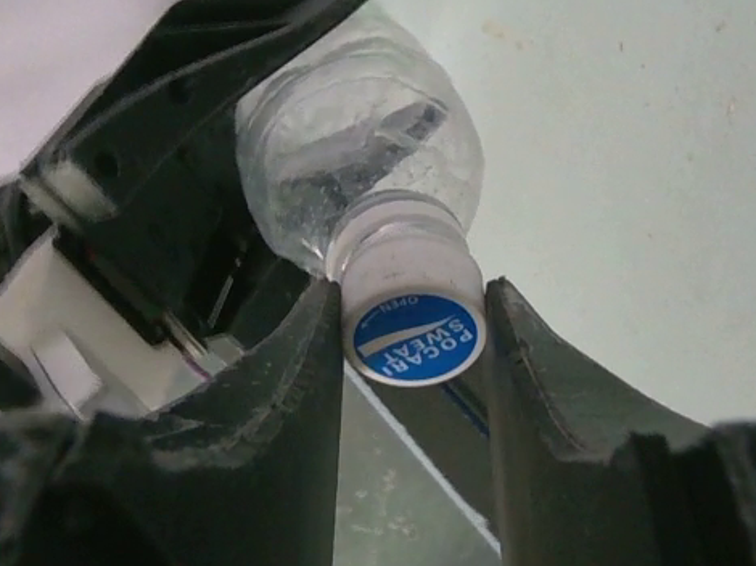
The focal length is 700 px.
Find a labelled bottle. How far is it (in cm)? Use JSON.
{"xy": [359, 137], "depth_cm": 18.6}
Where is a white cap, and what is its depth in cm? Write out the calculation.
Position in the image: (415, 333)
Edges: (394, 199), (425, 385)
Span in pixels = sqrt((425 - 394)**2 + (385 - 199)**2) = 189 px
True span ~ 3.8 cm
Depth = focal length * true span / span in pixels = 700 * 3.8 / 189 = 14.1 cm
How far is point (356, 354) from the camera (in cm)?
13.3
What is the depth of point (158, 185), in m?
0.218
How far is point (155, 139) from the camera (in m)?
0.197
